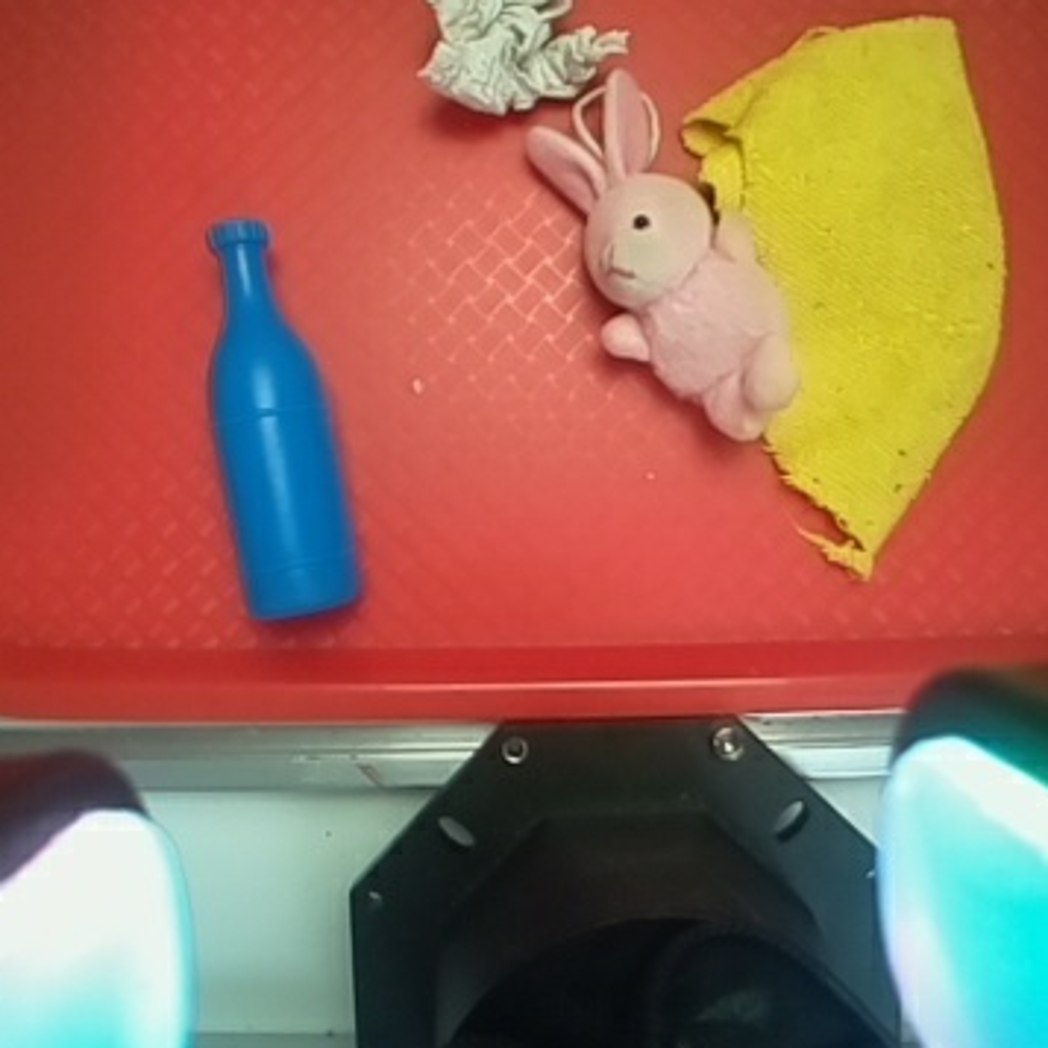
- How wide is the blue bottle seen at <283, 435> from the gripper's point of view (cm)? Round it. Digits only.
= 3
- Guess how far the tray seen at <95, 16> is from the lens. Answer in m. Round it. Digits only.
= 0.29
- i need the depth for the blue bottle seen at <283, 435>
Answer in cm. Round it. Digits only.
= 26
